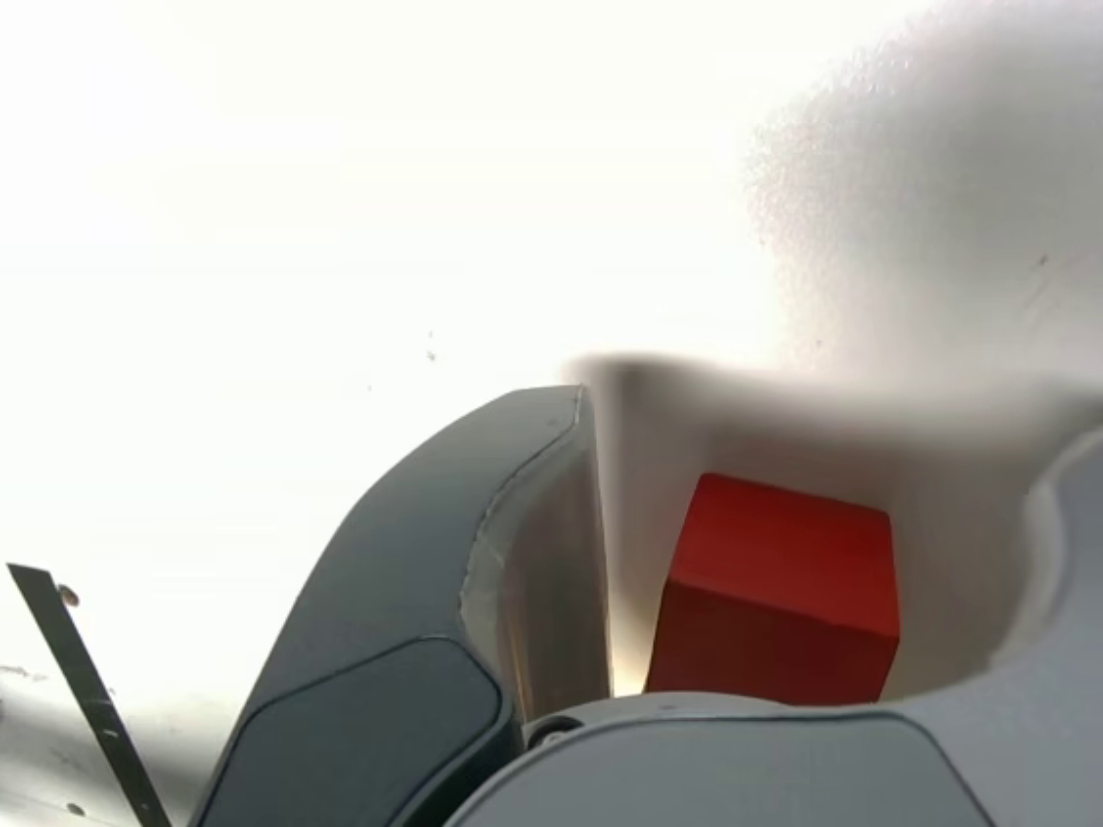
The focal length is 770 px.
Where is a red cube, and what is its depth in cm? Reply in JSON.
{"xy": [779, 609], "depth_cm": 12.7}
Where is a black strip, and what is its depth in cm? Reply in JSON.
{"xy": [36, 585], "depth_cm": 26.7}
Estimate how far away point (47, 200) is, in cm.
18.5
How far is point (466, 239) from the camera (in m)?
0.156
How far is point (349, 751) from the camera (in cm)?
6.6
